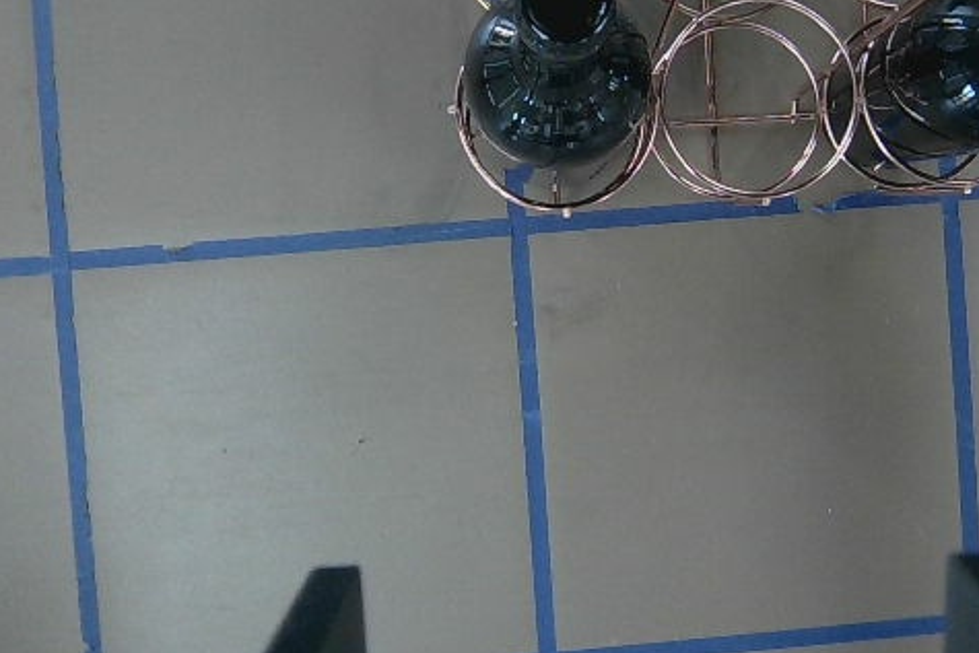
What distance is the basket seen at 738,128 from the robot's fingertips, in inches? ~15.1 in
